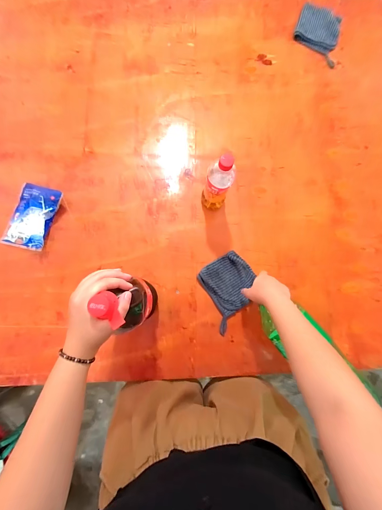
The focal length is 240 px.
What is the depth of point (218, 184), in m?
0.578
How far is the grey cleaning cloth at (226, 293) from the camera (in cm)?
64.3
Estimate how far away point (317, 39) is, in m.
0.777
